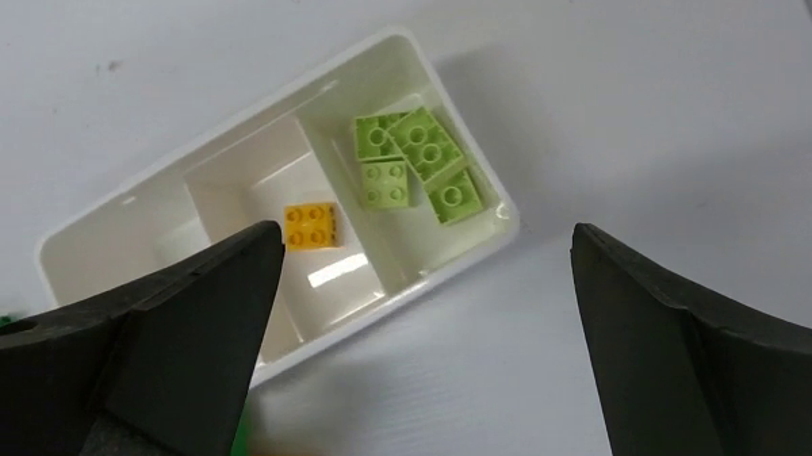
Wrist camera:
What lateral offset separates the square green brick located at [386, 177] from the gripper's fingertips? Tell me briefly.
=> From here, 3.6 centimeters to the left.
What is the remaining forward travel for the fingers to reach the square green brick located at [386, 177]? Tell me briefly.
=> Estimated 14.9 centimeters.
